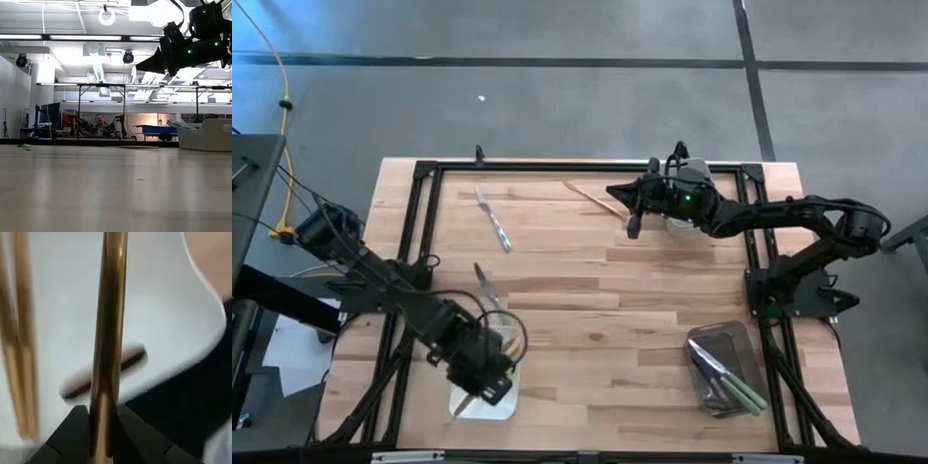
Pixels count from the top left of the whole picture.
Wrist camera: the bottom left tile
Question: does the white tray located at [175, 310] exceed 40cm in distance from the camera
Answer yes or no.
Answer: no

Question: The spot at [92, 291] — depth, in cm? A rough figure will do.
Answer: around 21cm

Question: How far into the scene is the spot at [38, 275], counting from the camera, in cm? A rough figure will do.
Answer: around 19cm

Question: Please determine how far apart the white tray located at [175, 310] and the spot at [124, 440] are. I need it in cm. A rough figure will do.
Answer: around 17cm

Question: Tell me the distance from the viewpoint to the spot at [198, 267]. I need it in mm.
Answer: around 235mm

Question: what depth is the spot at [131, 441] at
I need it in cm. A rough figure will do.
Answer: around 8cm

